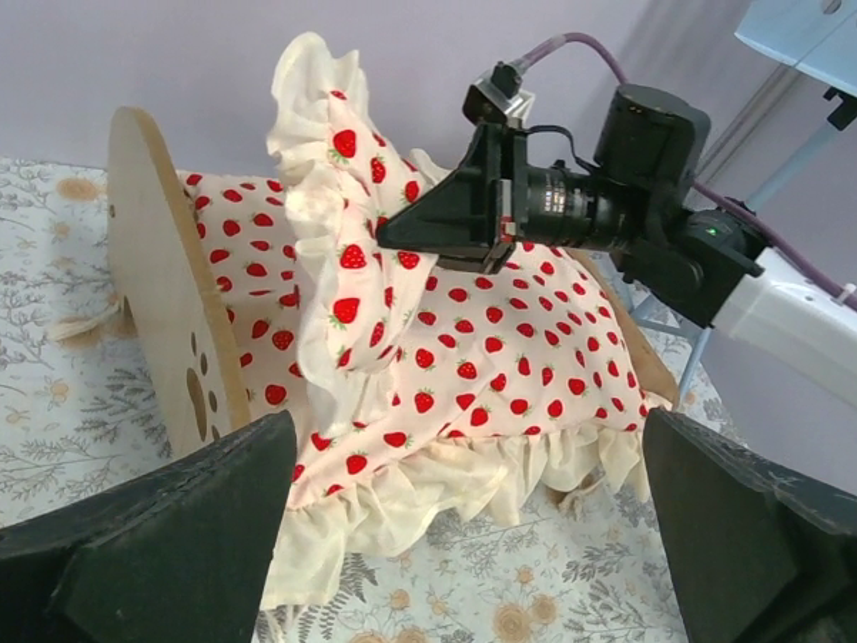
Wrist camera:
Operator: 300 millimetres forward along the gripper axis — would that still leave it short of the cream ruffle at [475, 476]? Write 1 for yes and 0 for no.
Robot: 0
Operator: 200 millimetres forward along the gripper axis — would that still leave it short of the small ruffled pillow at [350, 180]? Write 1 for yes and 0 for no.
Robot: 1
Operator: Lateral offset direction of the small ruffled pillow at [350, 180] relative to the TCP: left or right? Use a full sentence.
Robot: To reach the small ruffled pillow at [350, 180], the hand has to go left.
